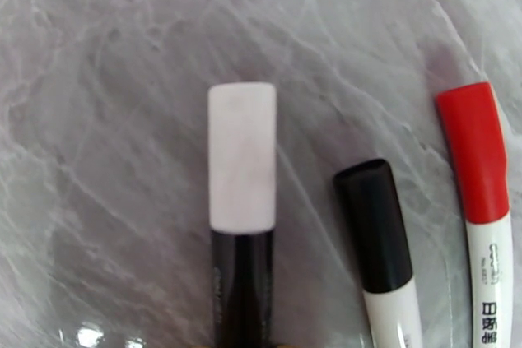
Which way must the white cap at (240, 108) move to reach the black cap at (364, 186), left or right?
right
Given the location of the black cap at (364, 186), what camera-frame translation (left/right, up/down, forward/back) would bring the red cap at (467, 108) to it? Measure in centimeters. A rough figure will do.
3 cm to the left, then 2 cm down, then 0 cm forward
With respect to the picture, does the white cap at (240, 108) head down or up to reach the black cap at (364, 186)?
down
